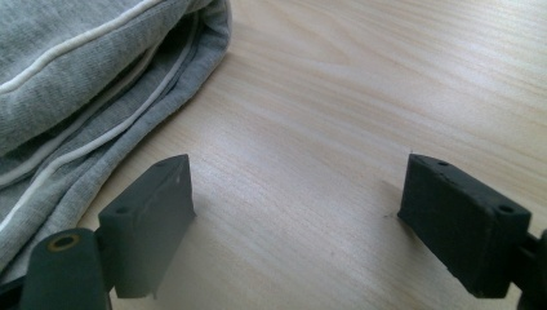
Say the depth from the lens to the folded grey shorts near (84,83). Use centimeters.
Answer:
The folded grey shorts near (84,83) sits about 9.2 centimeters away.
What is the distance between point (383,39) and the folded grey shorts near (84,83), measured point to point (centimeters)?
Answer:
~13.9 centimeters
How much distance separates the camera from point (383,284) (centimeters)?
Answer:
Depth: 9.2 centimeters.
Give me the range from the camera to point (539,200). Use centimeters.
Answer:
It's roughly 10.5 centimeters from the lens.
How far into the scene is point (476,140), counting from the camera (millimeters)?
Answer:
Looks like 118 millimeters.
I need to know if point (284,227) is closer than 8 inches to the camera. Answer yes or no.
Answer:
Yes.
